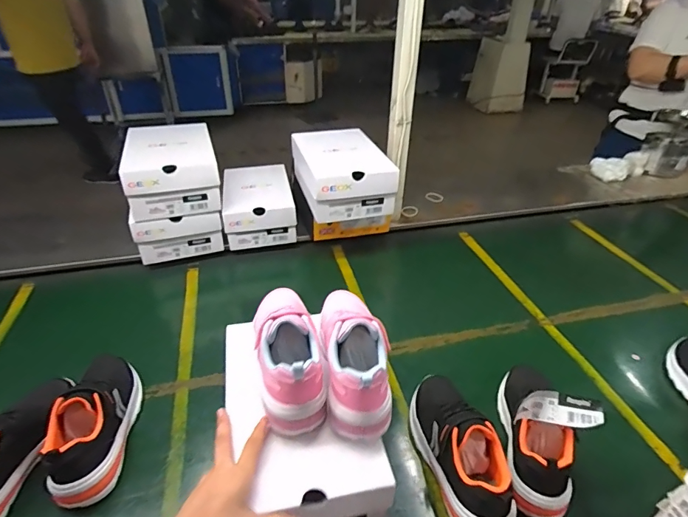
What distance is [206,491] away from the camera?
42.3cm

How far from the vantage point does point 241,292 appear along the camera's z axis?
1.05m

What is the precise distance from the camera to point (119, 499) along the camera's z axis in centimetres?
56.3

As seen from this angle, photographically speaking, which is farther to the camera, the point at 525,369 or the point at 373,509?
the point at 525,369

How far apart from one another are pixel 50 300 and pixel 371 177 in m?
0.73

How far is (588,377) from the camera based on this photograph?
0.72 metres

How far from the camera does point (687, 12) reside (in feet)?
4.63

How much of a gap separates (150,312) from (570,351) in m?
0.89

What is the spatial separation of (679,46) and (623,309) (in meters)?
1.10

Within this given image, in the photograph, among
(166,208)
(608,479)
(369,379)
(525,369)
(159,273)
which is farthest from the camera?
(159,273)

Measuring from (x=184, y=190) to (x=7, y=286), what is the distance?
18.14 inches

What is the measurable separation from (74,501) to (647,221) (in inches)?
70.19

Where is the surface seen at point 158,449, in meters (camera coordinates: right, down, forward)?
(-0.277, 0.285, 0.618)

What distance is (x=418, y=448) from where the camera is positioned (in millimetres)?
604

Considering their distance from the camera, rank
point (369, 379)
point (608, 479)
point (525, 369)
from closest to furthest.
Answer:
point (369, 379)
point (608, 479)
point (525, 369)

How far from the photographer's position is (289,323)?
518mm

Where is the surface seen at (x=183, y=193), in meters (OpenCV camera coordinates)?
(-0.338, -0.136, 0.872)

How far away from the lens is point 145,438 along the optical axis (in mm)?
638

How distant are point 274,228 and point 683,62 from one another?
1.39m

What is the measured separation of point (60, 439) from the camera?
54.5 cm

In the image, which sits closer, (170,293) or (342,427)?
(342,427)

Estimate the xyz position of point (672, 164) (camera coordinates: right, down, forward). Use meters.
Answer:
(1.053, -0.301, 1.328)

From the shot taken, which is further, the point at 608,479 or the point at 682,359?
the point at 682,359
